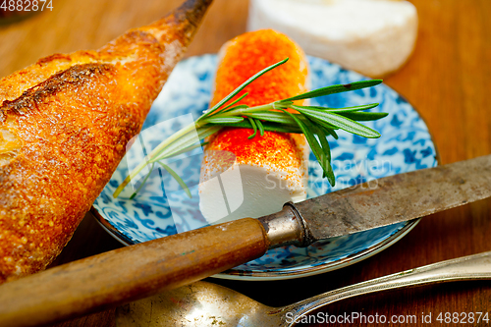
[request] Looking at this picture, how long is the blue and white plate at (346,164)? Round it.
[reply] 15 cm.
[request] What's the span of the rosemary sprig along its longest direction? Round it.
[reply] 11 cm.
